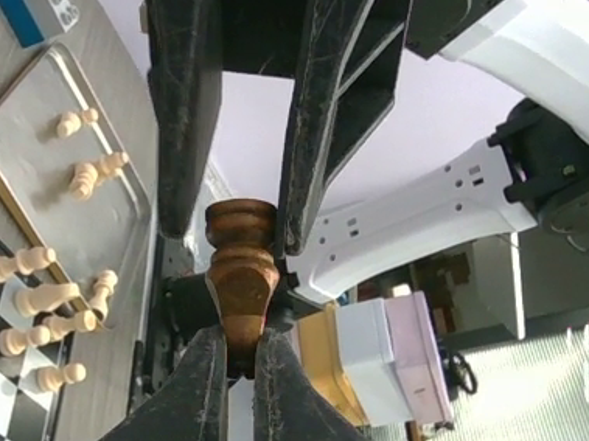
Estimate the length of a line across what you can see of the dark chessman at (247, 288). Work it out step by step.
Actual span ≈ 1.4 cm
Endpoints: (210, 288), (275, 288)
Apparent span = 275 − 210 = 65 px
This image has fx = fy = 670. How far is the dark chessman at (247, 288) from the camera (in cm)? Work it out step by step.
Depth = focal length × actual span / apparent span = 670 × 1.4 / 65 = 14.4 cm
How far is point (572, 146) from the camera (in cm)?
45.4
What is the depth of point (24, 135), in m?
0.489
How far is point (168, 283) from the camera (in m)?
0.650
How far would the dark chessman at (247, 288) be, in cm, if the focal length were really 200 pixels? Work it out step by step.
Depth = focal length × actual span / apparent span = 200 × 1.4 / 65 = 4.3 cm
